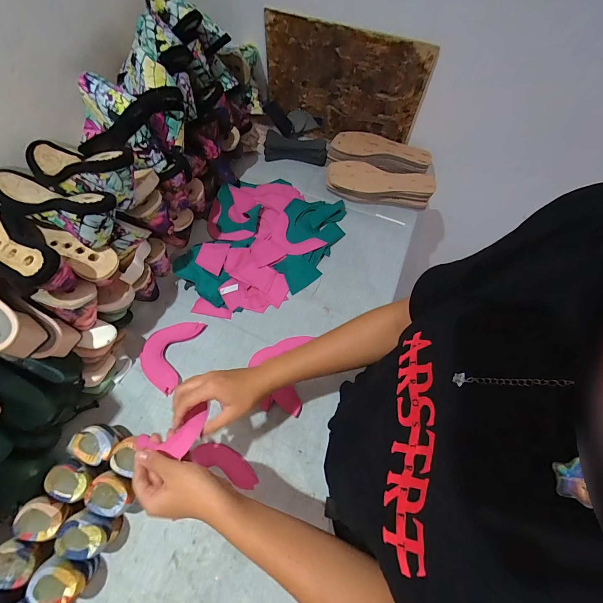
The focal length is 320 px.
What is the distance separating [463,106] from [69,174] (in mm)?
749

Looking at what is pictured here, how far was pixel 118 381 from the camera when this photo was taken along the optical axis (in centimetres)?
57.3

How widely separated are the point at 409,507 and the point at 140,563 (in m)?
0.474

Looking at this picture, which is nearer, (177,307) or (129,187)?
(129,187)

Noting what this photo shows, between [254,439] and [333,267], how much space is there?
371 mm

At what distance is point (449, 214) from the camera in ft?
3.073

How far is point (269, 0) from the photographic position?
58.1 cm

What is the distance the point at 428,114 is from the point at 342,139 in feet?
0.637

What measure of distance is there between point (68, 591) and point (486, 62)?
1040 mm

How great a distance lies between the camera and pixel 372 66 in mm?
649

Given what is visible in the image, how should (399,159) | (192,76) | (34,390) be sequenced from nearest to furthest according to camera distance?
1. (34,390)
2. (192,76)
3. (399,159)

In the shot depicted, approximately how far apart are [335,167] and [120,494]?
0.730 m

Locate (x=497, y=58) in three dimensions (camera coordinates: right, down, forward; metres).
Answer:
(0.354, -0.437, 0.571)

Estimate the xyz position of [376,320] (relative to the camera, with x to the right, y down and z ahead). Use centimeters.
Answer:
(9.8, 2.4, 41.7)

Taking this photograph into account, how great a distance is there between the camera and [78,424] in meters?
0.544

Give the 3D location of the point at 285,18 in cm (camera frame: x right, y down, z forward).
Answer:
(-3.1, -54.8, 61.4)

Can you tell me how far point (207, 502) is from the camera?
1.072ft

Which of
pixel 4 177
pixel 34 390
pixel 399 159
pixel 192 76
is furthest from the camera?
pixel 399 159

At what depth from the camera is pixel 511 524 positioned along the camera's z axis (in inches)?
6.25

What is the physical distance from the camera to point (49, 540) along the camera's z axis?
0.436 m

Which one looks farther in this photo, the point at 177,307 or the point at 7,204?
the point at 177,307

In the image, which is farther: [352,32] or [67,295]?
[352,32]

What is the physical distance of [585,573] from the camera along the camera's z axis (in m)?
0.133
